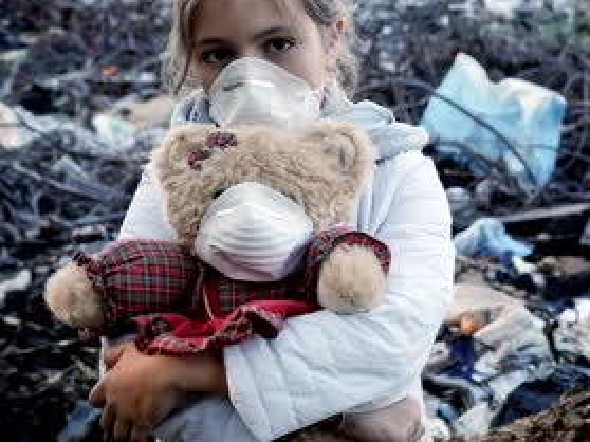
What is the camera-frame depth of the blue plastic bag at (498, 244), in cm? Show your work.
Edges: (455, 235), (532, 248)
Real size parallel to the image plane ≈ 27.4 cm
Size in pixels = √((532 − 455)² + (248 − 235)²) = 78 px
Focal length ≈ 1010 px
Distance from the camera = focal length × real size / size in pixels = 1010 × 27.4 / 78 = 354.8 cm
